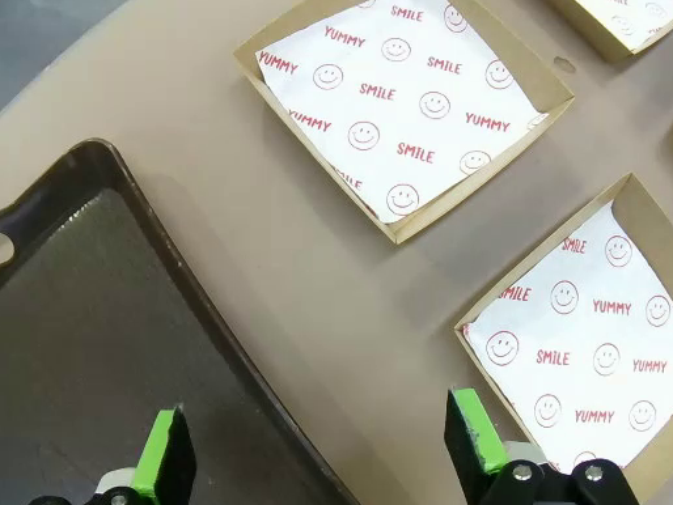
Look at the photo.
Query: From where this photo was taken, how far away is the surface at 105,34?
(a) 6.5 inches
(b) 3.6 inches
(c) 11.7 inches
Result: (c) 11.7 inches
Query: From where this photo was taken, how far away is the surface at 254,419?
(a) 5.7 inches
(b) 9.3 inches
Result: (b) 9.3 inches
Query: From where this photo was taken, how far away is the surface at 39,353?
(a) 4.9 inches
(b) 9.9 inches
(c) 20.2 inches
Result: (b) 9.9 inches
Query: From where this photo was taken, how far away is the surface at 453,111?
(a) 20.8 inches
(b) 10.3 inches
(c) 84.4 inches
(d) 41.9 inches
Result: (b) 10.3 inches
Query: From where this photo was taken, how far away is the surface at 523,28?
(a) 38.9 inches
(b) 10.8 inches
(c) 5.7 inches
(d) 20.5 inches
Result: (b) 10.8 inches
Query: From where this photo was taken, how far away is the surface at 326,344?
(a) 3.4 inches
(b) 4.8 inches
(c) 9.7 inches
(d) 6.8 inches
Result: (c) 9.7 inches
